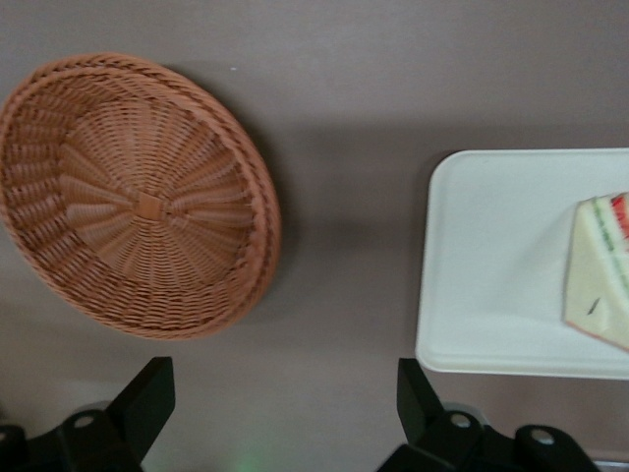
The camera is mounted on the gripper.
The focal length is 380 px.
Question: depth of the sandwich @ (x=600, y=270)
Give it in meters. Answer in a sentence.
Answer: Looking through the camera, the sandwich @ (x=600, y=270) is about 0.394 m away.

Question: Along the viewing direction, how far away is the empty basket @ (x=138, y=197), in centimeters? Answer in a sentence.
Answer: In this image, the depth of the empty basket @ (x=138, y=197) is roughly 40.5 cm.

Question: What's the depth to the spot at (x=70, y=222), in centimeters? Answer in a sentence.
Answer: The distance from the camera to the spot at (x=70, y=222) is 42.8 cm.

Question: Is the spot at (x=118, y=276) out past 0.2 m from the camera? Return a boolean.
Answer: True

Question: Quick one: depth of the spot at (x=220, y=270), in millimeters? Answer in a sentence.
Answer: Relative to the camera, the spot at (x=220, y=270) sits at a depth of 432 mm.

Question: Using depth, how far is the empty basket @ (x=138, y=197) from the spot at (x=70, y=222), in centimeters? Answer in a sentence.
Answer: A straight line from the empty basket @ (x=138, y=197) to the spot at (x=70, y=222) would be 9.4 cm long.

